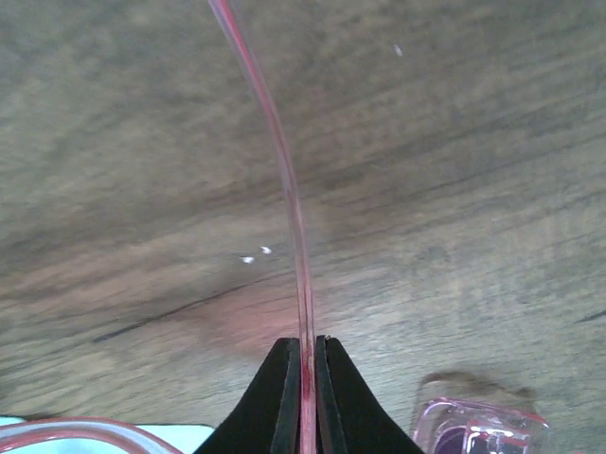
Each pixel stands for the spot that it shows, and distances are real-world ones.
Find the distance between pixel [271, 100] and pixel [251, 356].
About 9.9cm apart.
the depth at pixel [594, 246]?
12.1cm, roughly.
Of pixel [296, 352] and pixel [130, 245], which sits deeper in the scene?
It's pixel [130, 245].
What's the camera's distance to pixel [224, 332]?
Roughly 14.9cm.
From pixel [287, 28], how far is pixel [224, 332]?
approx 11.5cm
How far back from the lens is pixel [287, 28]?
Somewhere near 12.3cm.
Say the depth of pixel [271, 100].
Its depth is about 12.8cm.
